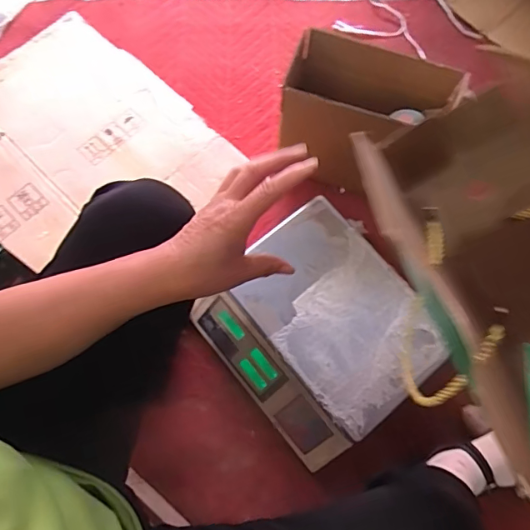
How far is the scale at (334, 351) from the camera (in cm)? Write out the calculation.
Endpoints: (253, 244), (388, 416)
True size ≈ 36.0 cm
Size in pixels = √((388 − 253)² + (416 − 244)²) = 219 px
Focal length ≈ 460 px
Depth = focal length × true size / size in pixels = 460 × 36.0 / 219 = 75.6 cm
